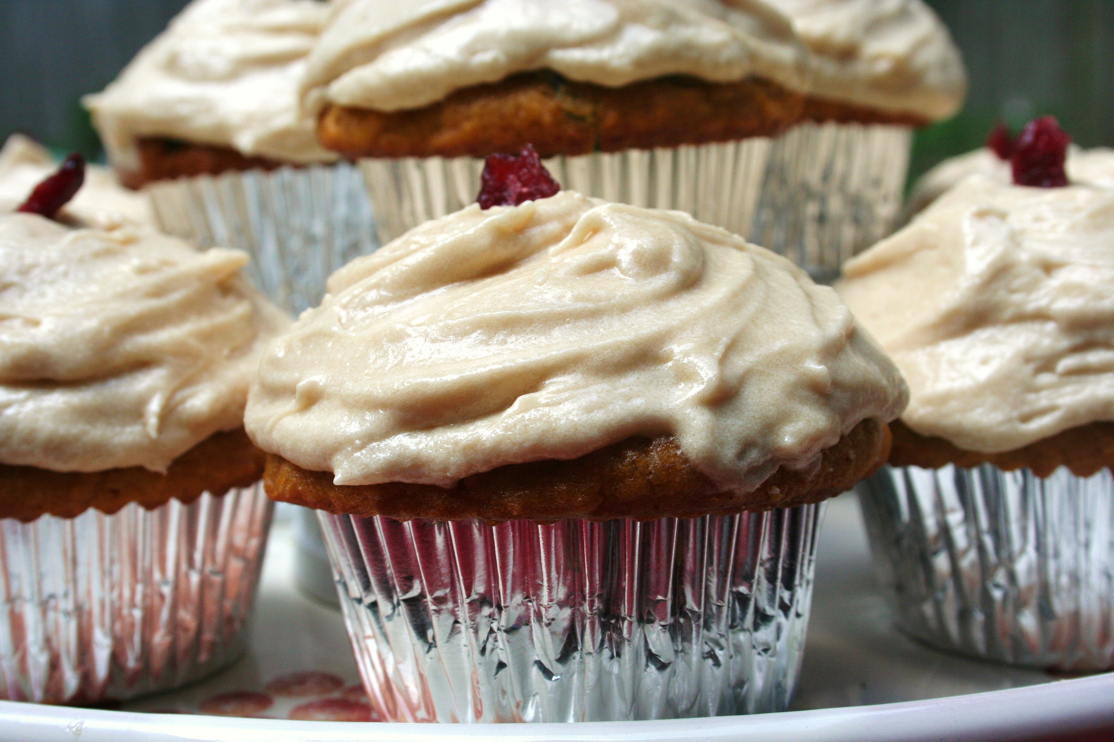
real length of the golden brown cake seen at (589, 483)?
(A) 3 cm
(B) 7 cm
Answer: B
How wide do my fingers need to spread to hold the cupcake seen at (571, 456)?
(A) 4 cm
(B) 1 cm
(C) 2 cm
(D) 7 cm
Answer: D
Give me a length estimate for the swirled frosting seen at (566, 352).
(A) 4 cm
(B) 7 cm
Answer: B
